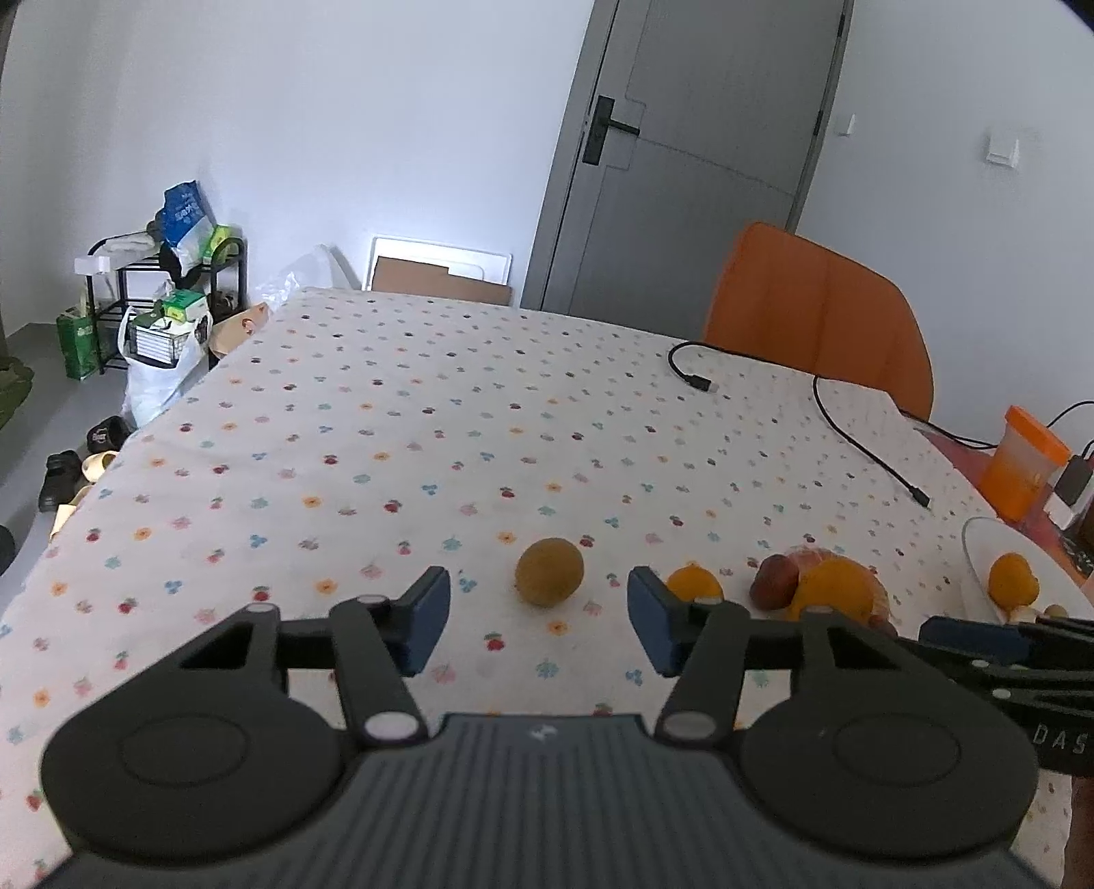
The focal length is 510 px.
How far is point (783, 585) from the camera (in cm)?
21.1
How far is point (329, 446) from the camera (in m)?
0.250
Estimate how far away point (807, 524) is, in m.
0.289
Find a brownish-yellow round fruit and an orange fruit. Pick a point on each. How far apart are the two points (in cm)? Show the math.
Brownish-yellow round fruit: at (552, 566), depth ≈ 19.4 cm
Orange fruit: at (841, 585), depth ≈ 19.0 cm
Gap in the image plane ≈ 12.7 cm
Depth gap = 19.4 - 19.0 = 0.4 cm
Distance = sqrt(gap in the image plane^2 + depth gap^2) = sqrt(12.7^2 + 0.4^2) = 12.7 cm
